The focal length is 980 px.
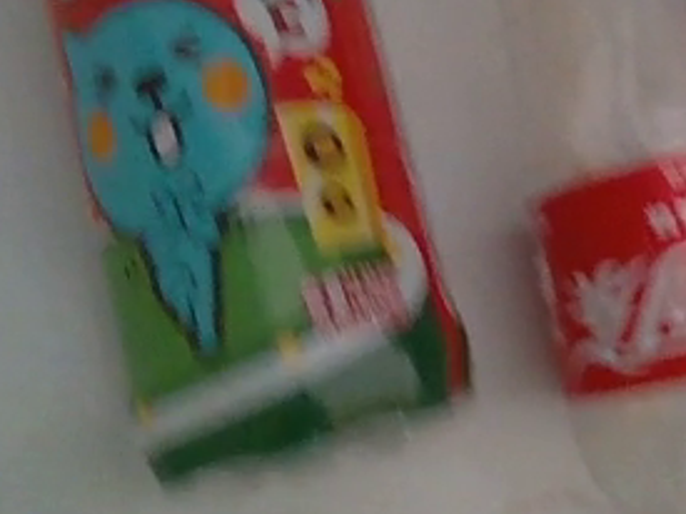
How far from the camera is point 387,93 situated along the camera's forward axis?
0.183 m

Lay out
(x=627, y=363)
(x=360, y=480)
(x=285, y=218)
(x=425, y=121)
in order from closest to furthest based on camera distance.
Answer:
(x=285, y=218) → (x=627, y=363) → (x=360, y=480) → (x=425, y=121)

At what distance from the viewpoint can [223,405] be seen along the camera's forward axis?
16.1 cm

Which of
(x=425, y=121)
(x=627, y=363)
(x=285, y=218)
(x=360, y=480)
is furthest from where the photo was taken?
(x=425, y=121)

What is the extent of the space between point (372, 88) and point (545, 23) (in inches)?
2.25

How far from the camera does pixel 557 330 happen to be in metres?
0.208

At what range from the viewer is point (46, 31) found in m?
0.222

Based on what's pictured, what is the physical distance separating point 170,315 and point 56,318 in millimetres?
54

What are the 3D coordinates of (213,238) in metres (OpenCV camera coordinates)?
(-0.020, -0.003, 0.164)

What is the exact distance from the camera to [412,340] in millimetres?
165

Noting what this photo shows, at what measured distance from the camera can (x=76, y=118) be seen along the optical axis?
18.1 cm

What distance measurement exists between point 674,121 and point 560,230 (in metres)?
0.033

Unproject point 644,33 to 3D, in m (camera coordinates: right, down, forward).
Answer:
(0.064, -0.048, 0.202)

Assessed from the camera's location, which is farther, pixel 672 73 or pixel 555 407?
pixel 555 407

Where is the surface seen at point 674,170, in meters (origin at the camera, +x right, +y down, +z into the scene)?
(0.066, -0.017, 0.187)

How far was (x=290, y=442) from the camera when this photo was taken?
0.523ft

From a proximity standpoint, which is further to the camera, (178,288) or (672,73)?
(672,73)

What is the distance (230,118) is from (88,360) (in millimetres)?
71

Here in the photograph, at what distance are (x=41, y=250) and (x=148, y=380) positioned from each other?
0.057m

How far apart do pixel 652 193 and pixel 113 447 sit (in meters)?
0.120

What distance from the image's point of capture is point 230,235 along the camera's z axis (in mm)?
163

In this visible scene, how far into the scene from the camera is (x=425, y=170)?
23.7 centimetres

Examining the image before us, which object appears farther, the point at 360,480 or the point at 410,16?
the point at 410,16
